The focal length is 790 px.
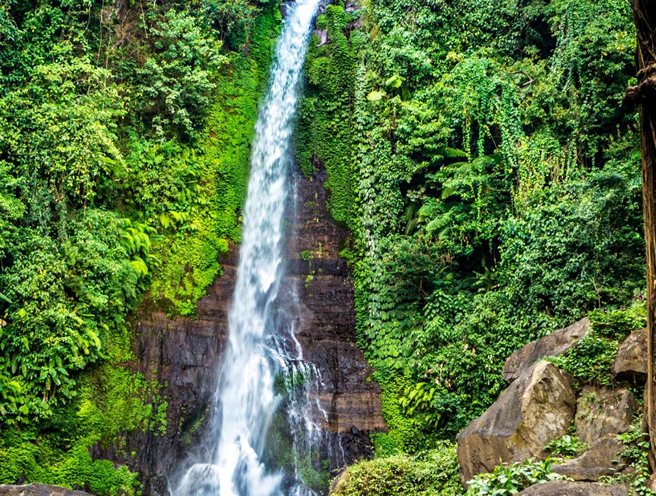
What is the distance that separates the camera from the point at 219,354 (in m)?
18.3

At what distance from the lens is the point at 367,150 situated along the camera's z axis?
72.8 feet

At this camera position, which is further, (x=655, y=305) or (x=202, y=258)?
(x=202, y=258)

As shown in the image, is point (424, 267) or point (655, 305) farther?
point (424, 267)

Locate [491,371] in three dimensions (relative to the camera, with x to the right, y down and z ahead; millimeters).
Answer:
(3181, 2433, 15496)

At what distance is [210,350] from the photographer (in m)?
18.3

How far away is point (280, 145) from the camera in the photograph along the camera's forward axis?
22.8m

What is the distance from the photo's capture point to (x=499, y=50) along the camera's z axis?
20.5 m

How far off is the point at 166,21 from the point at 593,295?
43.2 feet

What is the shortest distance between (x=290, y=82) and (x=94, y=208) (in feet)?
27.9

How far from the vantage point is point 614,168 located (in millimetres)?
15012

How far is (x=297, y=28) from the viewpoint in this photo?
83.9 ft

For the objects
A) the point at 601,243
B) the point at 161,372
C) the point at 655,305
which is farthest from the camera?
the point at 161,372

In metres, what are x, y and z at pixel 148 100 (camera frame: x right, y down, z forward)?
(-4.64, -3.77, 20.45)

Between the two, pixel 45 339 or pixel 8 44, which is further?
pixel 8 44

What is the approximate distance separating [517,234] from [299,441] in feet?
21.0

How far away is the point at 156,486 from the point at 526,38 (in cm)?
1387

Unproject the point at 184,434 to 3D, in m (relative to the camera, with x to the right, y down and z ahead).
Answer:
(-3.17, 4.11, 16.91)

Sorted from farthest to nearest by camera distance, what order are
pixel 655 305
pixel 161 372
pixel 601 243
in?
1. pixel 161 372
2. pixel 601 243
3. pixel 655 305

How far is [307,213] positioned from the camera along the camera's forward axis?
2158 centimetres

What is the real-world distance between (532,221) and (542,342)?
3.78m

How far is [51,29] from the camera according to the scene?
19302 mm

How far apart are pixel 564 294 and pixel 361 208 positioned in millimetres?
7831
